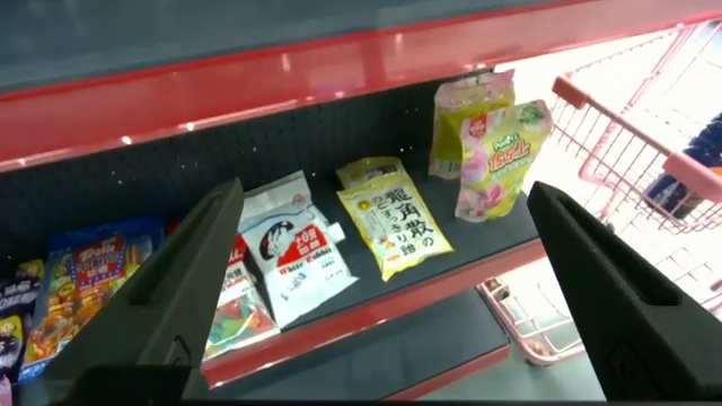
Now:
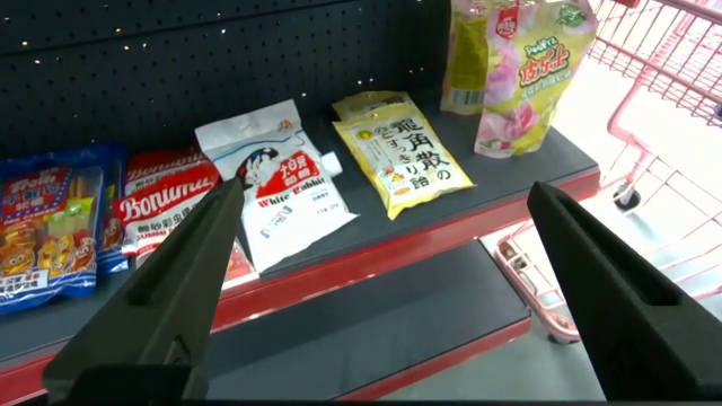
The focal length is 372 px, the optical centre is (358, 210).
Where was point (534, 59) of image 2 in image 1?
[500, 151]
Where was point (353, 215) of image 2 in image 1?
[354, 279]
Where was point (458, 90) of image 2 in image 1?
[443, 161]
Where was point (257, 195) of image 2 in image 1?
[278, 264]
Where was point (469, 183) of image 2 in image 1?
[449, 248]
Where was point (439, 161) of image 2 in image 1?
[424, 229]
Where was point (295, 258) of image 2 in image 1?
[308, 316]
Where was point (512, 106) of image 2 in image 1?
[484, 186]
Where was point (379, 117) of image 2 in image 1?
[376, 187]
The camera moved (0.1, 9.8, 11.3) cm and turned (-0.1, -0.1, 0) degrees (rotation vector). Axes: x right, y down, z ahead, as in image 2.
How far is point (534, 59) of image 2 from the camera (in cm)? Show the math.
Match in image 1: (500, 151)
Lens distortion: small
With the camera's turn undone = (500, 151) rotated by (0.1, 0.1, 0) degrees = (501, 150)
Disparity in y = 150 - 59 = 91 px
Pixels from centre = 150 - 210 = -60 px
Depth = (focal length * move down - pixels from centre * move ahead) / disparity = (372 * 9.8 - (-60) * 11.3) / 91 = (3645.6 - (-678)) / 91 = 4323.6 / 91 = 47.5 cm
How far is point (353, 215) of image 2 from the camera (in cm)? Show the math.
Match in image 1: (354, 279)
Lens distortion: small
With the camera's turn undone = (354, 279) rotated by (0.1, 0.1, 0) degrees = (355, 278)
Disparity in y = 278 - 215 = 63 px
Pixels from centre = 278 - 210 = 68 px
Depth = (focal length * move down - pixels from centre * move ahead) / disparity = (372 * 9.8 - 68 * 11.3) / 63 = (3645.6 - 768.4) / 63 = 2877.2 / 63 = 45.7 cm
